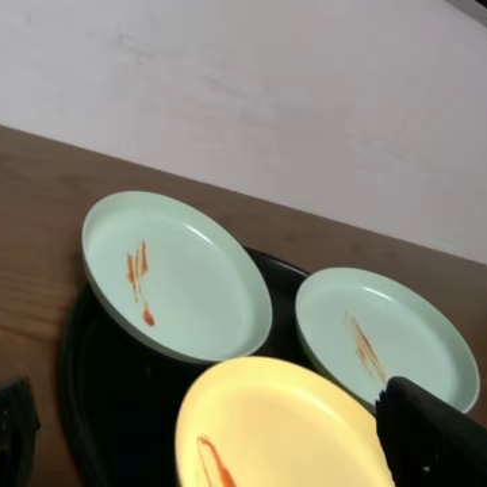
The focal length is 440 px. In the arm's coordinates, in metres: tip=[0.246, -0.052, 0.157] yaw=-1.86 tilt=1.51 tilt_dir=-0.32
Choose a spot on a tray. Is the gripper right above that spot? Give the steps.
Tray: pixel (80, 394)
Where the gripper would land: below the picture
Gap right in the picture ~ -0.015 m
Gap up in the picture ~ 0.121 m
Picture right, in the arm's axes = (cos(yaw), sin(yaw)) = (cos(-1.86), sin(-1.86)) = (-0.285, -0.958)
Picture up, in the arm's axes = (-sin(yaw), cos(yaw)) = (0.958, -0.285)
Move = gap right * picture right + gap up * picture up = -0.015 * (-0.285, -0.958) + 0.121 * (0.958, -0.285) = (0.120, -0.020) m
Goal = tip + move = (0.246, -0.052) + (0.120, -0.020) = (0.366, -0.072) m
Length of the move = sqrt(0.120**2 + (-0.020)**2) = 0.122 m
Lined up (within 0.02 m)? 0.122 >= 0.02, so no
